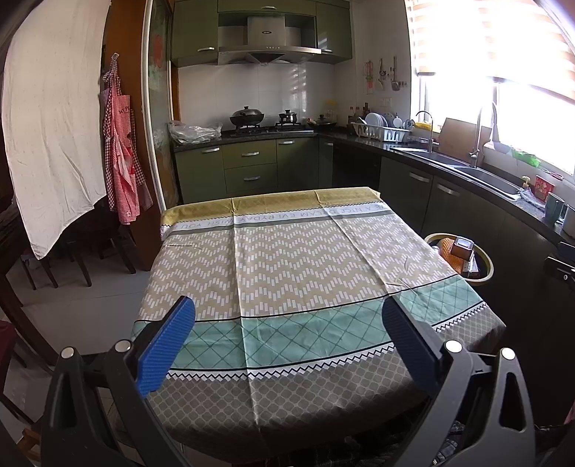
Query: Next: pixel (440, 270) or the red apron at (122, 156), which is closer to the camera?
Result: Pixel (440, 270)
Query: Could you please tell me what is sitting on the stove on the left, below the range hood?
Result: A dark cooking pot
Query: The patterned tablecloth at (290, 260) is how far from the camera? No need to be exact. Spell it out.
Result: Forty-two centimetres
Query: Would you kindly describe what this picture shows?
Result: A kitchen with dark green cabinets and a sink by a bright window, with a large table covered by a patterned cloth in the middle and black gripper fingers with blue pads in the foreground.
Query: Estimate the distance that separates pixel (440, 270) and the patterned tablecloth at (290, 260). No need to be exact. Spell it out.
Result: Thirty centimetres
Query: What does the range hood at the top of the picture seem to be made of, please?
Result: It seems to be made of stainless steel.
